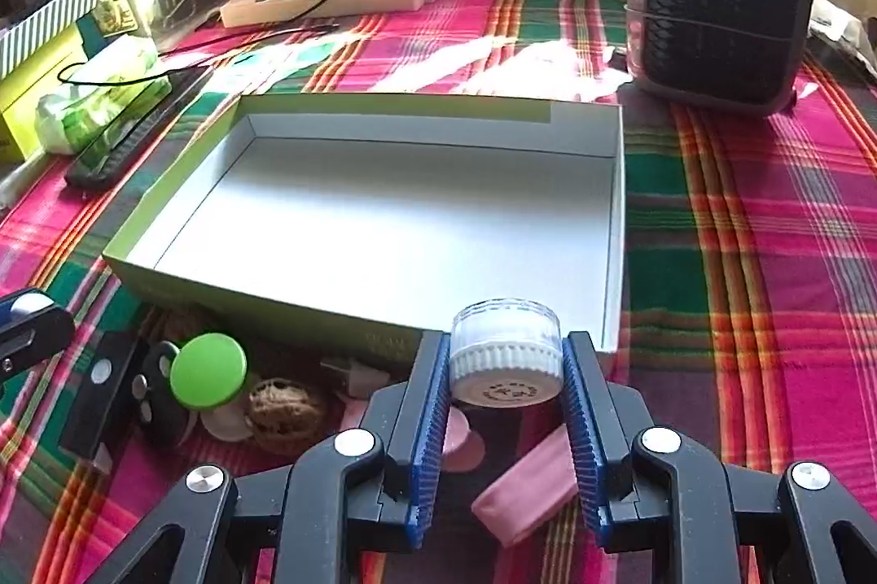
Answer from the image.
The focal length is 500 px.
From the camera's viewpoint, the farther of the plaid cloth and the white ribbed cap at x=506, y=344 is the plaid cloth.
